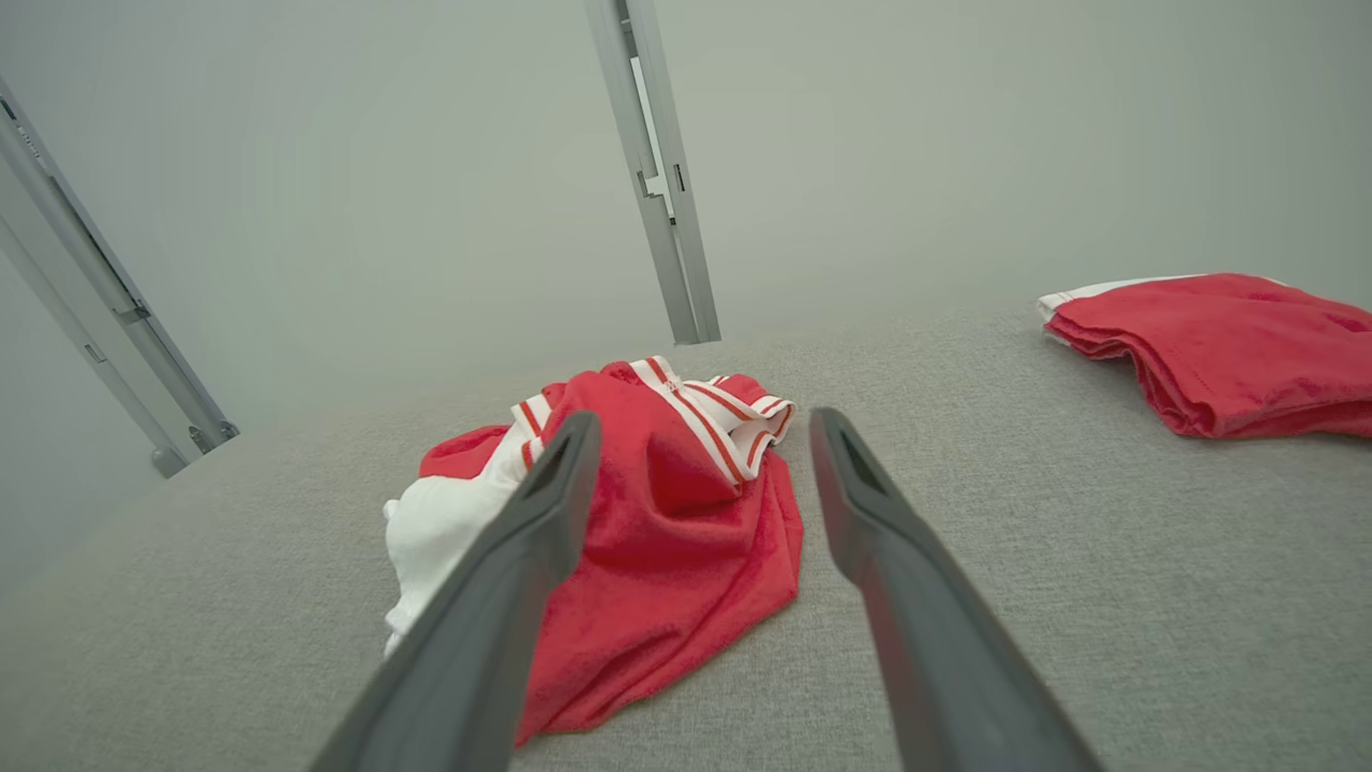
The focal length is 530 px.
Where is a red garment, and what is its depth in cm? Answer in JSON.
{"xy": [683, 577], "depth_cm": 22.3}
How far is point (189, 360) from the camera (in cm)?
103.2
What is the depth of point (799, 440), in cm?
32.3
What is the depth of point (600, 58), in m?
0.669
